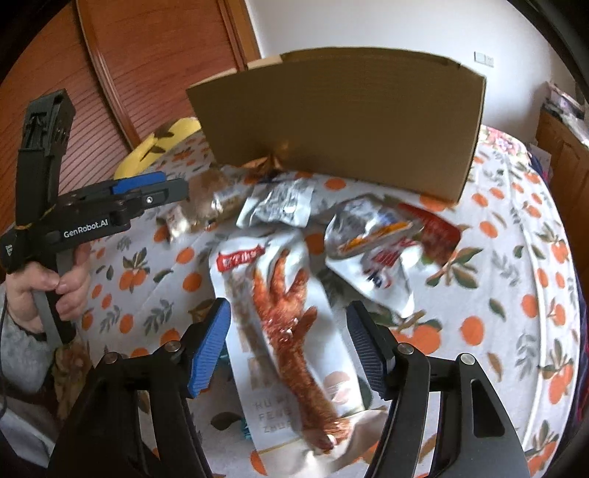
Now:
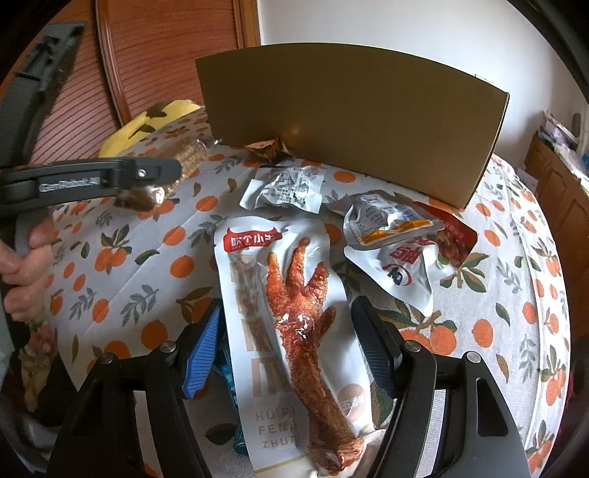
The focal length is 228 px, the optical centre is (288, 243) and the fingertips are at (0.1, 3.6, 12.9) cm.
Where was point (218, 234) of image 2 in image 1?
[212, 257]
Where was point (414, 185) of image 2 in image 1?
[404, 185]
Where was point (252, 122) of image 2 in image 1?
[246, 142]
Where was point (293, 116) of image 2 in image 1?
[283, 132]
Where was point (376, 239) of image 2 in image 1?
[354, 246]
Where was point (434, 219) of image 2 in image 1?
[415, 219]
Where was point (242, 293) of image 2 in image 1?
[236, 305]
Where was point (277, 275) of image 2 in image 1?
[261, 286]
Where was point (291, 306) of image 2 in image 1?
[275, 310]
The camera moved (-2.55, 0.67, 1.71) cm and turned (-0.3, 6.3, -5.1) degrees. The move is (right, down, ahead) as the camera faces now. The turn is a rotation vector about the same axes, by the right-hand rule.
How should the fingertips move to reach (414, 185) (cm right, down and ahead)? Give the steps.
In image 1: (404, 185)
Lens distortion: too large to triangulate
Depth ~ 18.3 cm
Right of the camera ~ 11.7 cm
Down from the camera ~ -5.4 cm
Offset = (right, down, depth) - fingertips = (11.7, -5.4, 18.3) - (0.1, 3.6, 12.9) = (11.6, -9.0, 5.4) cm
If I closed now, would that point be between the fingertips? no
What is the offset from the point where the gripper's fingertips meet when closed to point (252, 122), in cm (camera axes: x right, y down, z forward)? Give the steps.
In image 1: (246, 142)
Lens distortion: large, but it mostly cancels out here
Without the rotation = (246, 142) rotated by (0.3, -6.3, 5.1) degrees = (229, 133)
Shift in x = 229 - 252 = -23 px
Pixels from centre = 229 - 288 = -59 px
Depth = (focal length * move right - pixels from centre * move ahead) / shift = (228 * (-2.55) - (-59) * 1.71) / (-23) = (-581.4 - (-100.89)) / (-23) = -480.51 / (-23) = 20.9 cm
Right of the camera ~ -3.7 cm
Down from the camera ~ -12.5 cm
Offset = (right, down, depth) - fingertips = (-3.7, -12.5, 20.9) - (0.1, 3.6, 12.9) = (-3.8, -16.1, 8.0) cm
If I closed now, would that point be between the fingertips? no
